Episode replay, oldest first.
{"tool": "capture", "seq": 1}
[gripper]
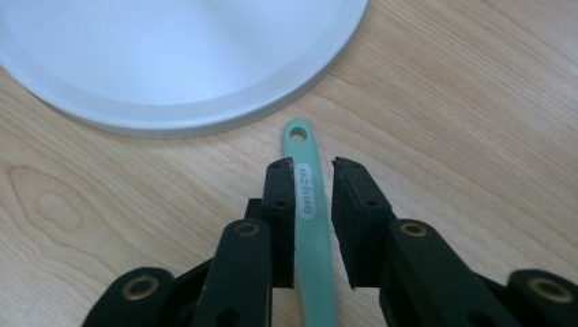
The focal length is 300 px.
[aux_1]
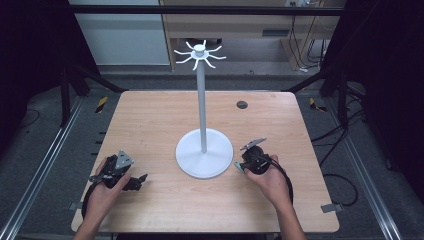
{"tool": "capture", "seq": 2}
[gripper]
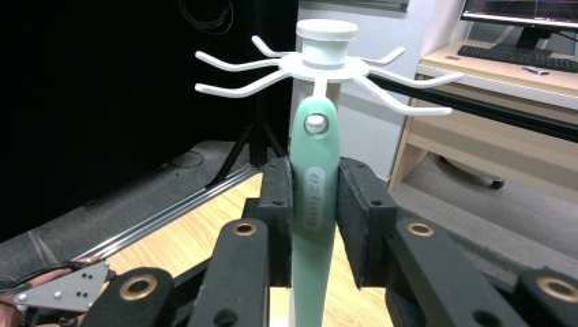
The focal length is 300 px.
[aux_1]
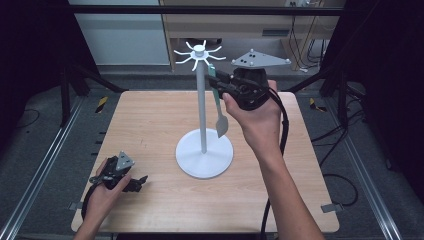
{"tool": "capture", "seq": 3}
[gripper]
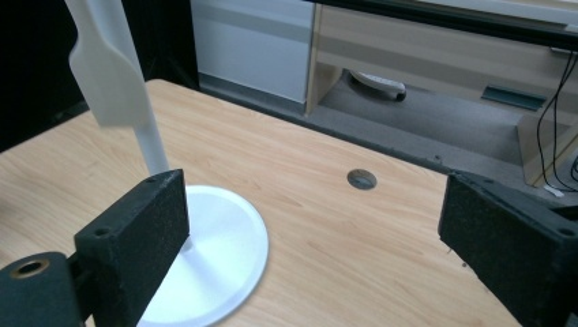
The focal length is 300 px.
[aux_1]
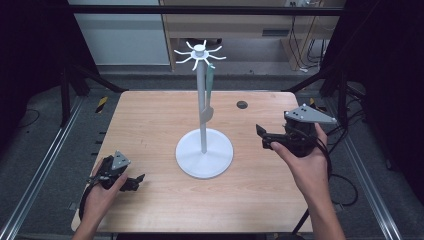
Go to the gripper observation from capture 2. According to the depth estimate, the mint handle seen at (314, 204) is 104 millimetres from the camera.
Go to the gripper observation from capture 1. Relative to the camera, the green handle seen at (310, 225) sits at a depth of 127 millimetres.
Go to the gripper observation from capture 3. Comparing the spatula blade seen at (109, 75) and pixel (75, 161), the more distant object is pixel (75, 161).
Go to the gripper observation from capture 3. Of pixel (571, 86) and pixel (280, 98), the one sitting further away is pixel (280, 98).
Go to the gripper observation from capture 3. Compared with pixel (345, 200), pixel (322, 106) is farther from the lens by 1331 millimetres.
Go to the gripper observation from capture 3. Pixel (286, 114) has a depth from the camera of 1690 millimetres.
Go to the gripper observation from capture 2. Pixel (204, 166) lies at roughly 1799 millimetres from the camera.
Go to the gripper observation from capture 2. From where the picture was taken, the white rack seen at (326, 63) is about 123 millimetres away.
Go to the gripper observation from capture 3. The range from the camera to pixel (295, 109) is 1681 millimetres.
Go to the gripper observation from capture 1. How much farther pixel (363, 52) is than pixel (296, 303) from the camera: 30 millimetres.
